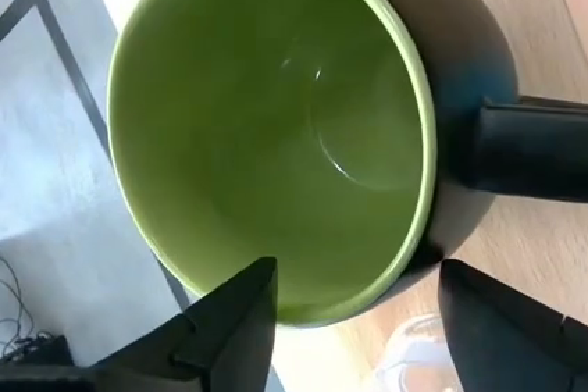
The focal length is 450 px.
**In the image from the wrist camera, what shift lines the gripper up on the green-lined dark mug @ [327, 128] in mm? Leave out the unit. Positive means right and up.**
-10, 26

**Along the approach direction, how far is the green-lined dark mug past the fingertips in mm? Leave out the unit.**
61

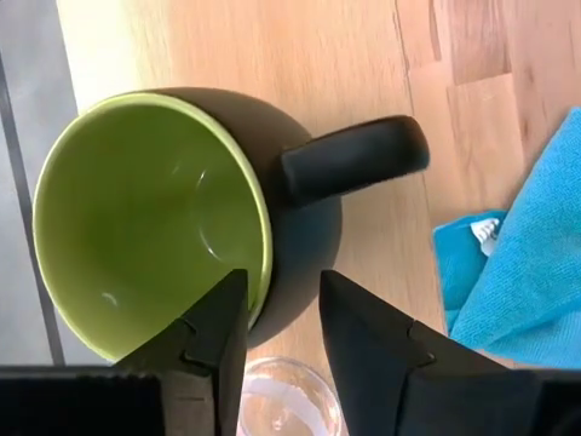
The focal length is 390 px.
**In the image from the wrist camera, what shift lines the gripper up on the green-lined dark mug in mm? Leave out the unit. Use signs: + is right and up.**
-44, 16

**Along the approach direction, how far is the green-lined dark mug past the fingertips in mm? Leave out the unit.**
59

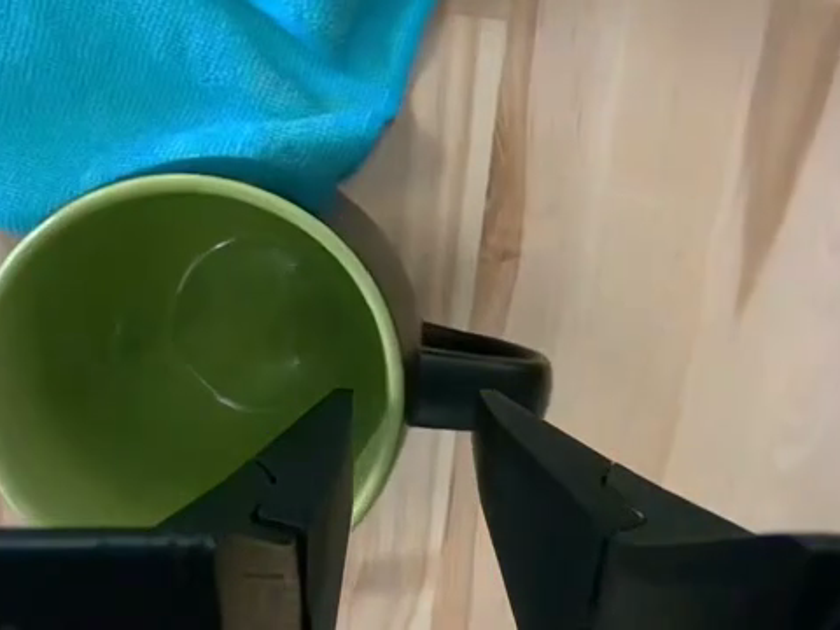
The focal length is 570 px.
**In the image from the wrist camera, what shift lines the gripper up on the handle in mm? Leave out the unit. Positive means right and up.**
12, 3

**Along the approach direction, how far is the green-lined dark mug past the fingertips in mm? Leave out the unit.**
77

